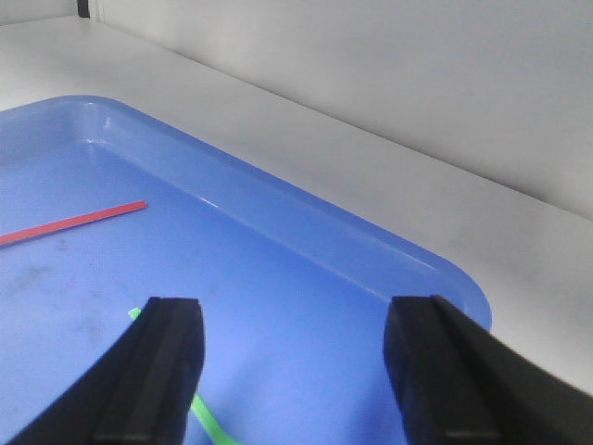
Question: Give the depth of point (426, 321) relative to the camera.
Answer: 4.0 in.

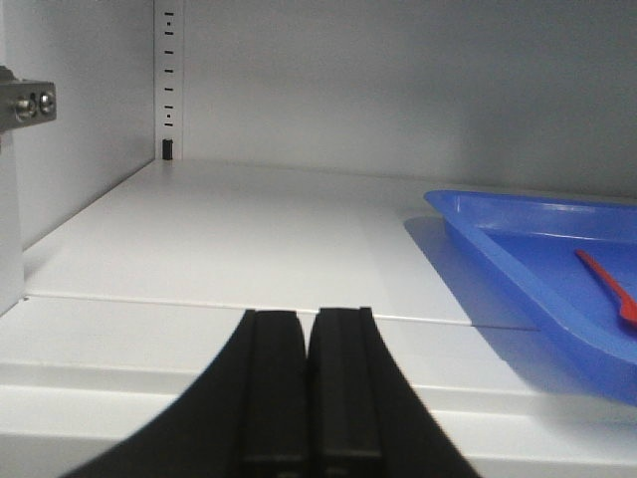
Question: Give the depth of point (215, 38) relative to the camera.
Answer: 21.2 in.

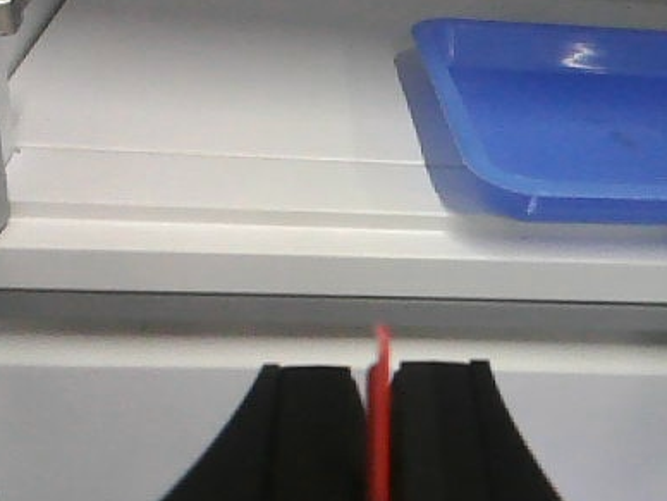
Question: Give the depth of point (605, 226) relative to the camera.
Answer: 17.3 in.

